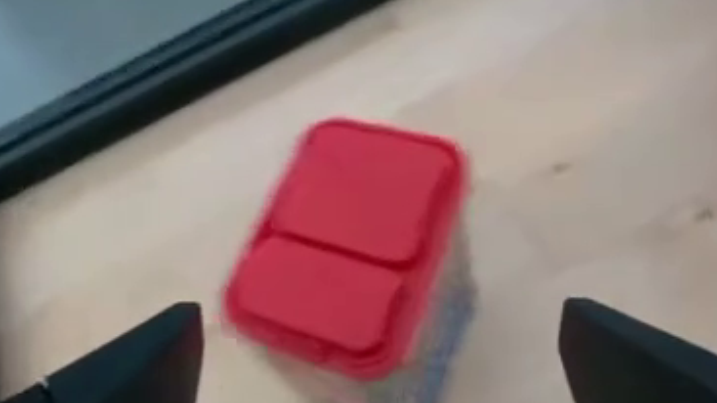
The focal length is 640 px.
**Question:** How far does the hand have to reach forward to get level with the red lid at (350, 263) in meters?
**Answer:** 0.041 meters from the fingertips.

**Question:** Determine the left-right offset of the red lid at (350, 263) from the fingertips. (in meters)
**Answer:** Best guess: 0.003 meters left.

